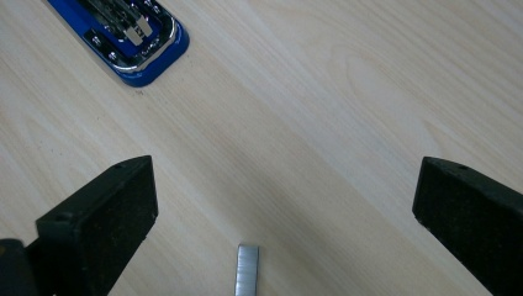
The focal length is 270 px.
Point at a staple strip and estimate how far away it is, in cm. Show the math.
Position in the image: (247, 270)
Opposite edges: (236, 269), (257, 271)
Apparent size = √((257 − 236)² + (271 − 269)²) = 21 px
Actual size ≈ 1.3 cm
Distance = focal length × actual size ÷ apparent size = 270 × 1.3 ÷ 21 = 16.7 cm
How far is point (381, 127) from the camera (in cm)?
18.4
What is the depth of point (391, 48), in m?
0.196
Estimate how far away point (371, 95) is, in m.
0.189
